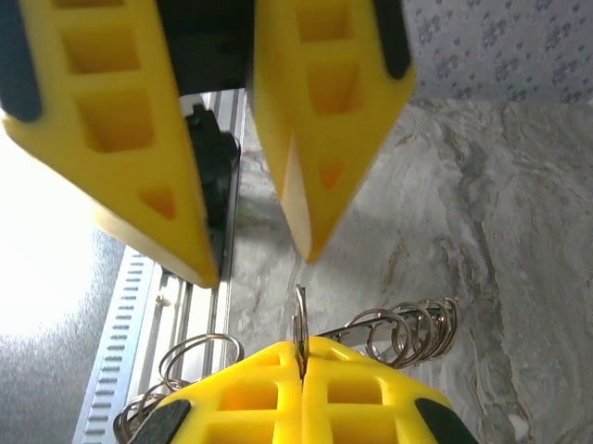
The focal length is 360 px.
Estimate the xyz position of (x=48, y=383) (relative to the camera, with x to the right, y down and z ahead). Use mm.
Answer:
(-244, 158, 351)

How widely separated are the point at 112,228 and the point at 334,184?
42mm

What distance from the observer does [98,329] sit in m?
0.383

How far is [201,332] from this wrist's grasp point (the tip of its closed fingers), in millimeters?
323

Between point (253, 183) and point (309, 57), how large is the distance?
17.81 inches

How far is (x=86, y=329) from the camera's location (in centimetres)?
38.3

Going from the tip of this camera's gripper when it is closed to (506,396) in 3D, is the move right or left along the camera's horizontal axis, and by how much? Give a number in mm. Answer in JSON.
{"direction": "right", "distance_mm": 213}

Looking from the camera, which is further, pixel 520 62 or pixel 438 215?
pixel 520 62

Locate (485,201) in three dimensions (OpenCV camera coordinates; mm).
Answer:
(271, -31, 519)

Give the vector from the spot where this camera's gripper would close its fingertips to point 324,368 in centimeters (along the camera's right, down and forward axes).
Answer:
(0.5, -0.5, -1.8)

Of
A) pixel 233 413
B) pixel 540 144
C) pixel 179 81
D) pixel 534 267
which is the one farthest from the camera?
pixel 540 144

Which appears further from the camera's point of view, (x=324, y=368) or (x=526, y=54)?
(x=526, y=54)

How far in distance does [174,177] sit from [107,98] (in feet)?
0.056

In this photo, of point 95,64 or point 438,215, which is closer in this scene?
point 95,64

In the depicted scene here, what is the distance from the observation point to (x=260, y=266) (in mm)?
437

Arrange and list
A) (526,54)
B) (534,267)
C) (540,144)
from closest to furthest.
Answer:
(534,267), (540,144), (526,54)

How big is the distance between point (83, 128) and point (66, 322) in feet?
1.343

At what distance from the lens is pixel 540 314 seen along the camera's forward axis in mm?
421

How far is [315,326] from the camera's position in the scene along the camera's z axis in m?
0.398

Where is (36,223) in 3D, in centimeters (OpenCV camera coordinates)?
(-33.0, 0.1, 45.3)

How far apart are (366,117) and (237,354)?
0.350 meters

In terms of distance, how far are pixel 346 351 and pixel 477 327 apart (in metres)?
0.388

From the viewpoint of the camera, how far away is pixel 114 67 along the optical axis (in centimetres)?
6.5

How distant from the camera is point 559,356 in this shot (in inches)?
15.51

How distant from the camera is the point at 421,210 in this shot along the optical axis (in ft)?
1.649

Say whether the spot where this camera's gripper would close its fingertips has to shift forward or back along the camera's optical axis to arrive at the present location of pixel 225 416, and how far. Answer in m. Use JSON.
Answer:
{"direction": "back", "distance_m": 0.034}

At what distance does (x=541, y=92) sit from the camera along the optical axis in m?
0.721
